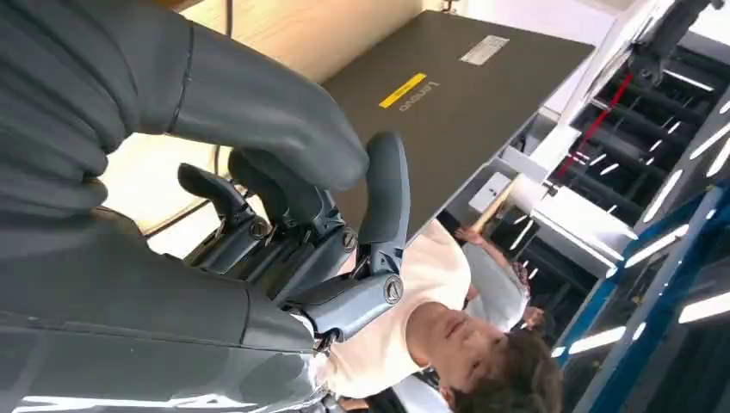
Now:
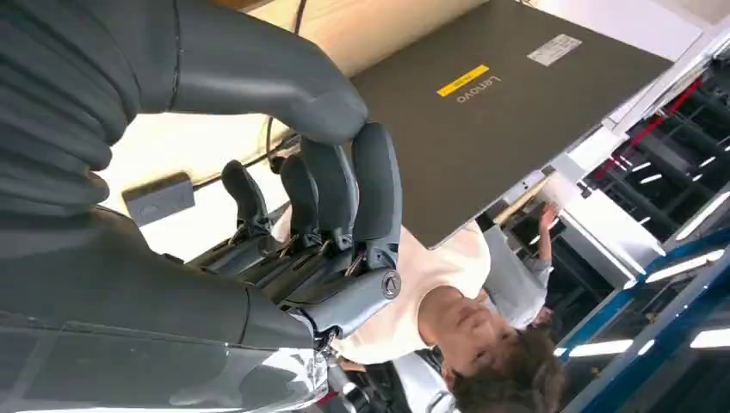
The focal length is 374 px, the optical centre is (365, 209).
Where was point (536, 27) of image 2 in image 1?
[464, 33]
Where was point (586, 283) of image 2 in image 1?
[571, 278]
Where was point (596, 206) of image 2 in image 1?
[565, 202]
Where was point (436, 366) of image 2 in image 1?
[436, 386]
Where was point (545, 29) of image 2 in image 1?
[473, 34]
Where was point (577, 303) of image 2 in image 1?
[566, 299]
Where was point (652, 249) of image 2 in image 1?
[624, 235]
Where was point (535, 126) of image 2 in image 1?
[476, 122]
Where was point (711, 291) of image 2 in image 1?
[686, 265]
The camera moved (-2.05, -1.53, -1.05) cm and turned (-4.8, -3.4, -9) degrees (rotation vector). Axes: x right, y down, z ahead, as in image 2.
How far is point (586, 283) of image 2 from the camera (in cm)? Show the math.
Same point in image 1: (571, 278)
Lens distortion: small
With the camera's turn undone = (571, 278) rotated by (4.8, 3.4, 9) degrees = (586, 281)
Disparity in y = 281 - 283 = -2 px, too small to triangulate
Depth by eye ≈ 515.1 cm
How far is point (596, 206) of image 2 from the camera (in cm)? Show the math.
Same point in image 1: (565, 202)
Lens distortion: small
With the camera's turn undone = (565, 202) rotated by (4.8, 3.4, 9) degrees = (596, 204)
Disparity in y = 204 - 206 = -2 px, too small to triangulate
Depth by eye ≈ 505.3 cm
